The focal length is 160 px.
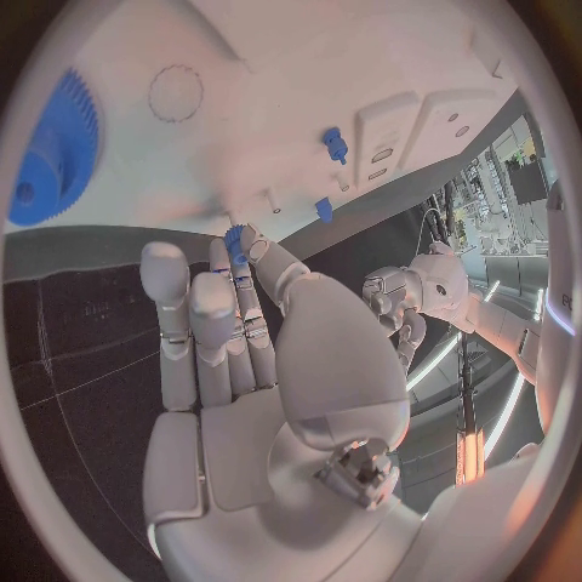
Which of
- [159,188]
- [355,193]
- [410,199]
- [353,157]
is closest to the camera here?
[159,188]

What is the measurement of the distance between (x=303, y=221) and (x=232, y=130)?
0.650 feet

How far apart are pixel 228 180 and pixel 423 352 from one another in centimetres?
168.1

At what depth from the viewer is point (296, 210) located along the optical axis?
0.687 ft

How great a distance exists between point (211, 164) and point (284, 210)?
12.0cm

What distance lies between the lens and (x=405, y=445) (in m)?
1.782

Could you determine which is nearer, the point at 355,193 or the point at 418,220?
the point at 355,193

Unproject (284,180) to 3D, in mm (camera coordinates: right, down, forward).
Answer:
(-1, -81, 137)

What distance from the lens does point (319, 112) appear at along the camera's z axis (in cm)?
7.7

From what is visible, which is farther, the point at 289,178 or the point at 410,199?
the point at 410,199

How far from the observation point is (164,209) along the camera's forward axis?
0.098 metres

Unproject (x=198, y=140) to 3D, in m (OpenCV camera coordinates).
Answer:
(-0.047, -0.065, 0.066)

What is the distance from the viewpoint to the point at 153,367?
1.525 ft

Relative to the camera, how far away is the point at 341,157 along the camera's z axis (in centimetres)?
10.0

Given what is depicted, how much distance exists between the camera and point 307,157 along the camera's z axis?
117 millimetres

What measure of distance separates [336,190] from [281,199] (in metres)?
0.079

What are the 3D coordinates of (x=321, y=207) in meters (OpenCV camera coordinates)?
(0.048, -0.088, 0.203)

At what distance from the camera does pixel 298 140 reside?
3.79 inches

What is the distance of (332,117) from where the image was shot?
0.083 m

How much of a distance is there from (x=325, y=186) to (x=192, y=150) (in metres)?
0.147

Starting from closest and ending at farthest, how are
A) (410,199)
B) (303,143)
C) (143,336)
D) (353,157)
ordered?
1. (303,143)
2. (353,157)
3. (410,199)
4. (143,336)

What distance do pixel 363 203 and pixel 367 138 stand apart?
19.8 centimetres
